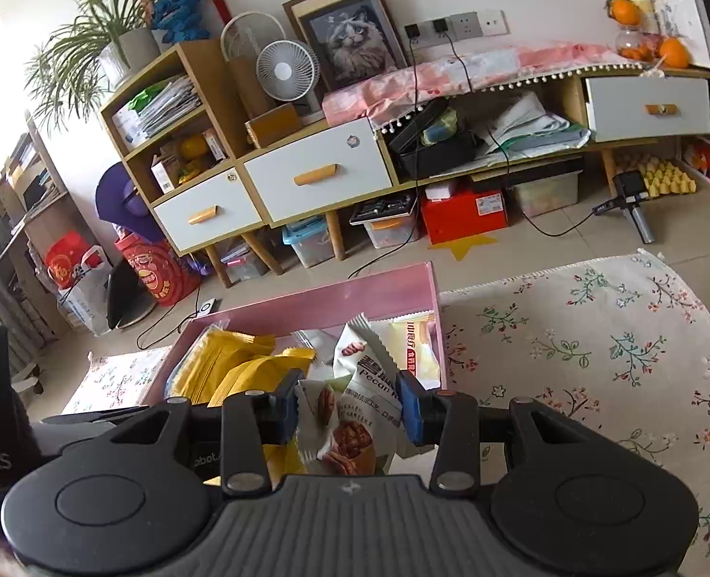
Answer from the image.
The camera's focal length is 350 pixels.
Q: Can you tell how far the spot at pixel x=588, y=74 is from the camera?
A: Around 0.602 m.
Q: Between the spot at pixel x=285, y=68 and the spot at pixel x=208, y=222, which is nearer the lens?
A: The spot at pixel x=285, y=68.
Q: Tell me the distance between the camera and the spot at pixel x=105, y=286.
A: Around 1.368 m.
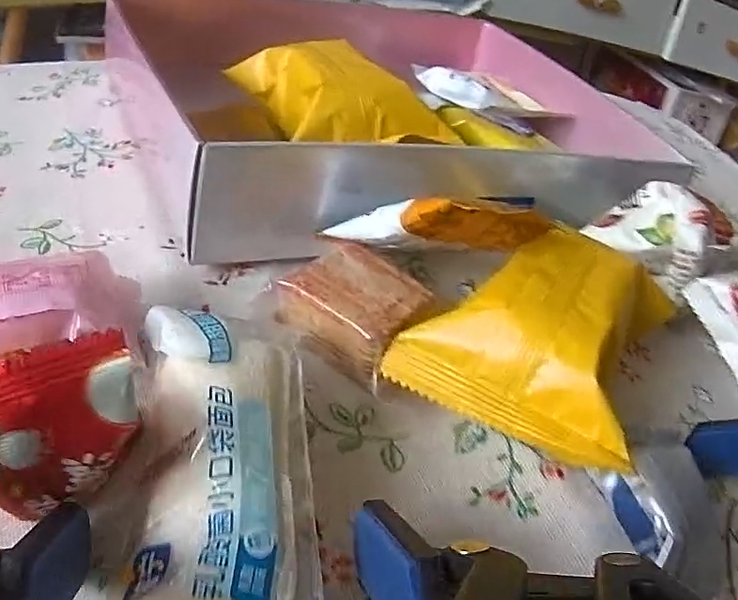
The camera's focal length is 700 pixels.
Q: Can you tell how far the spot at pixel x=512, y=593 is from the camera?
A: Around 0.091 m.
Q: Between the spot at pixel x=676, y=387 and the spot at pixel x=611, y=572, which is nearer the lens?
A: The spot at pixel x=611, y=572.
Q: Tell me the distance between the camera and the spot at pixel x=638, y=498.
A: Around 0.177 m.
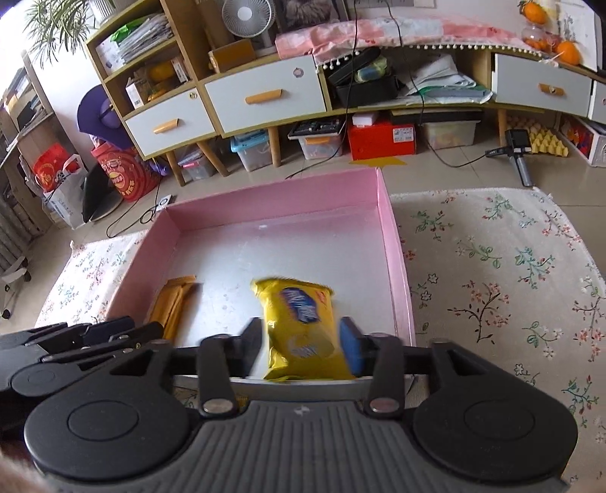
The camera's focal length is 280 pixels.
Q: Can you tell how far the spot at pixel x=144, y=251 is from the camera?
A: Around 0.271 m.
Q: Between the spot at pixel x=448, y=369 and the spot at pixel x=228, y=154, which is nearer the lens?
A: The spot at pixel x=448, y=369.
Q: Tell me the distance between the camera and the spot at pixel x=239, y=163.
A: Around 1.098 m.
